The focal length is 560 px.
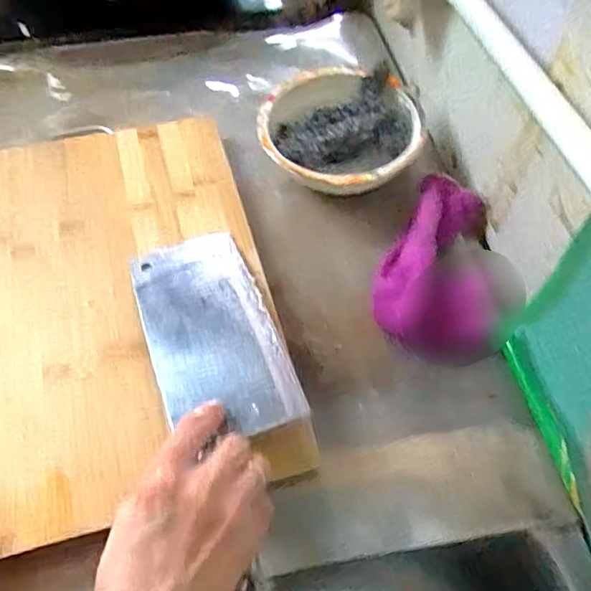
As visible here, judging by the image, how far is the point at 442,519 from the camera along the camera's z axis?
1.251ft

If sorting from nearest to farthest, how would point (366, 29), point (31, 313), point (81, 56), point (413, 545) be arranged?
point (413, 545) → point (31, 313) → point (81, 56) → point (366, 29)

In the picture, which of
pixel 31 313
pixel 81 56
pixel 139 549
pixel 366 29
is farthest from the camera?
pixel 366 29

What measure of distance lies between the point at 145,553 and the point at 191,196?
338mm

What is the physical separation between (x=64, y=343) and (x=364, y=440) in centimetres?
24.2

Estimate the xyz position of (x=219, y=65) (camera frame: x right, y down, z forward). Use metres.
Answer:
(-0.093, -0.279, 0.682)

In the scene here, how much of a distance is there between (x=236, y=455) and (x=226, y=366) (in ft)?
0.32

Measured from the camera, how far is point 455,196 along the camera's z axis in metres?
0.52

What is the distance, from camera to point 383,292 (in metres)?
0.47

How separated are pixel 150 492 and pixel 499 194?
36.5 cm

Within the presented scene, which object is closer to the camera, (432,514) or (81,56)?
(432,514)

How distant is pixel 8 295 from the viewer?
46.6cm

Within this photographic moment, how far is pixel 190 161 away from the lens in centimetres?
54.4

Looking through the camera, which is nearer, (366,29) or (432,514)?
(432,514)

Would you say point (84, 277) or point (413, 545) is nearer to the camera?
point (413, 545)

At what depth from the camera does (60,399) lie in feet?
1.36

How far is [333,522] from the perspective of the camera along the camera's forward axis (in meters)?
0.37

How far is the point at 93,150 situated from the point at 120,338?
0.23m

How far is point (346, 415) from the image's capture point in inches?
16.83

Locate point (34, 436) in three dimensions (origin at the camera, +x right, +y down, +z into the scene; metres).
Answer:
(-0.186, 0.100, 0.401)

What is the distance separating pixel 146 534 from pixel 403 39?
1.725 ft

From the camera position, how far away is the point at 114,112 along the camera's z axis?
0.67m

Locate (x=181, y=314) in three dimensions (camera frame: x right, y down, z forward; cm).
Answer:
(-9.1, 1.5, 44.9)
